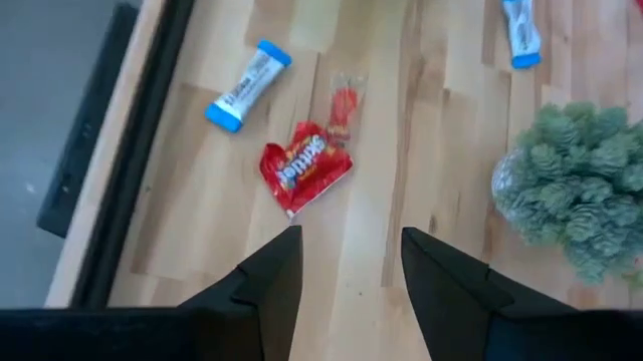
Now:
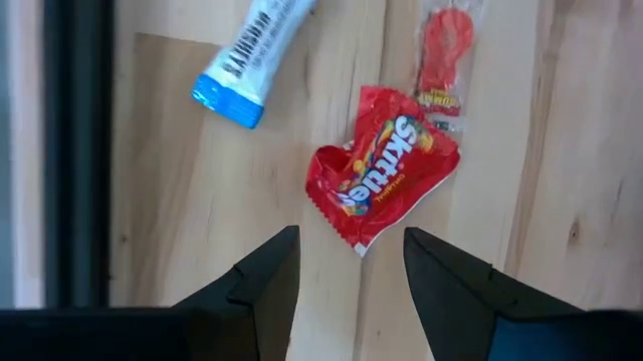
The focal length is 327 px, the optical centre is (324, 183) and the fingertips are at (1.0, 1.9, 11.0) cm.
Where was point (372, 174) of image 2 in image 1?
[297, 161]
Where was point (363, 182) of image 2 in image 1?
[291, 164]
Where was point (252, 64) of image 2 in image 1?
[239, 100]
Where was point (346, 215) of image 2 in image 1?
[282, 188]
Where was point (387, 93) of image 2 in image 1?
[310, 124]
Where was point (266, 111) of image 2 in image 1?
[243, 125]
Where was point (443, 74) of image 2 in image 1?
[341, 119]
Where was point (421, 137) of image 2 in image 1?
[327, 147]
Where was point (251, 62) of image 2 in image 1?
[238, 99]
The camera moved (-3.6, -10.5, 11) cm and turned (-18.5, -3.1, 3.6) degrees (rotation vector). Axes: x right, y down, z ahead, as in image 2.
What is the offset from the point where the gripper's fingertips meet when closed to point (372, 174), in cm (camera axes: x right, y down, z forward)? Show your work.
Same point in image 1: (297, 161)
Lens distortion: small
With the camera's turn undone = (297, 161) rotated by (18.5, 3.1, -3.6) degrees = (309, 50)
Shift in y = 50 - 174 = -124 px
Pixels from centre = 50 - 183 = -133 px
Depth = (focal length * move down - pixels from centre * move ahead) / shift = (327 * (-10.5) - (-133) * 11) / (-124) = (-3433.5 - (-1463)) / (-124) = -1970.5 / (-124) = 15.9 cm
Right of the camera = (x - centre x) * depth / focal length = (372 - 324) * 15.9 / 327 = 2.3 cm
Down from the camera = (y - centre y) * depth / focal length = (174 - 183) * 15.9 / 327 = -0.4 cm
Offset = (right, down, depth) - fingertips = (2.3, -0.4, 15.9) - (1.0, 1.9, 11.0) = (1.3, -2.3, 4.9) cm
Would the fingertips close on that exact spot? no
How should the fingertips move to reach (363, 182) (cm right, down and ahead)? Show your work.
Same point in image 1: (291, 164)
Lens distortion: small
With the camera's turn undone = (291, 164) rotated by (18.5, 3.1, -3.6) degrees = (302, 54)
Shift in y = 54 - 182 = -128 px
Pixels from centre = 54 - 183 = -129 px
Depth = (focal length * move down - pixels from centre * move ahead) / shift = (327 * (-10.5) - (-129) * 11) / (-128) = (-3433.5 - (-1419)) / (-128) = -2014.5 / (-128) = 15.7 cm
Right of the camera = (x - centre x) * depth / focal length = (363 - 324) * 15.7 / 327 = 1.9 cm
Down from the camera = (y - centre y) * depth / focal length = (182 - 183) * 15.7 / 327 = 0.0 cm
Offset = (right, down, depth) - fingertips = (1.9, 0.0, 15.7) - (1.0, 1.9, 11.0) = (0.9, -1.9, 4.7) cm
Would the fingertips close on that exact spot? no
